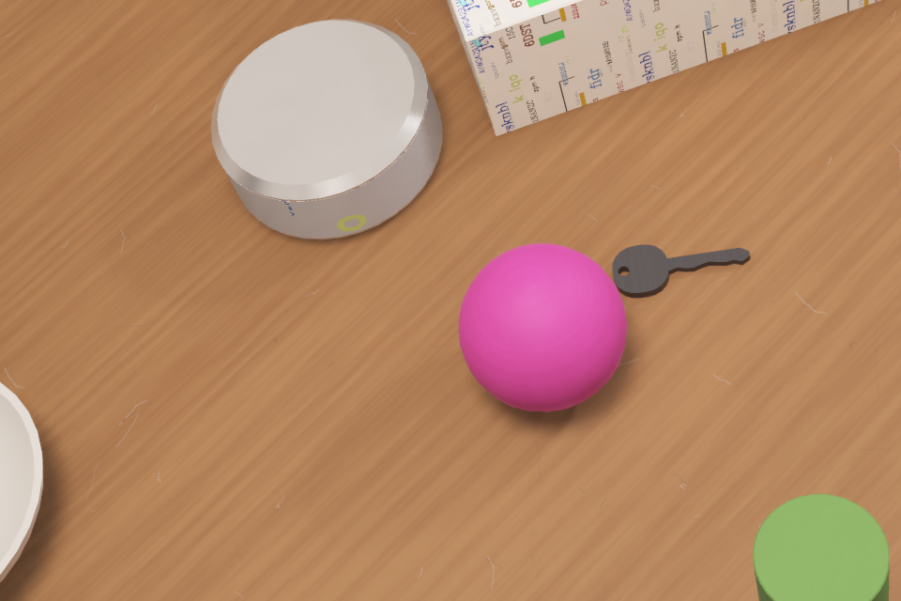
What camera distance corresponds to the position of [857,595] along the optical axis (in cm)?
39.6

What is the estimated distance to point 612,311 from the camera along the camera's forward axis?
54.0cm

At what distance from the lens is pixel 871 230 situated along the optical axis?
582mm

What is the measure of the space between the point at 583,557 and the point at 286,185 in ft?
0.57

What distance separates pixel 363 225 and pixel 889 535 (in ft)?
0.73

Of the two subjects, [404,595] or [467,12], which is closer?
[404,595]

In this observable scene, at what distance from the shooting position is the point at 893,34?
0.62 metres

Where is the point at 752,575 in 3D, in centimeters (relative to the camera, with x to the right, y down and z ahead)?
(9.6, 8.8, 52.7)

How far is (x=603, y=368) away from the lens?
21.30 inches

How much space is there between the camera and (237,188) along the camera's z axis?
2.044 ft

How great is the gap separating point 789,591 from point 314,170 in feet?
0.89

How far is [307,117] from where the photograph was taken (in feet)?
2.03

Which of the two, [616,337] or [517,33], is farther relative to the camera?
[517,33]

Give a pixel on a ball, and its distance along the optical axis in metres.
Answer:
(542, 327), 0.529 metres

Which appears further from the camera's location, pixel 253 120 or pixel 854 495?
pixel 253 120

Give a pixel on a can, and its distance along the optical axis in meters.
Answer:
(328,129), 0.613 meters

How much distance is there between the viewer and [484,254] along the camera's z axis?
0.61 metres

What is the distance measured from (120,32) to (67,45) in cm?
2.4

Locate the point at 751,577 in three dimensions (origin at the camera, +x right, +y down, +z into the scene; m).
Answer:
(0.096, 0.088, 0.527)
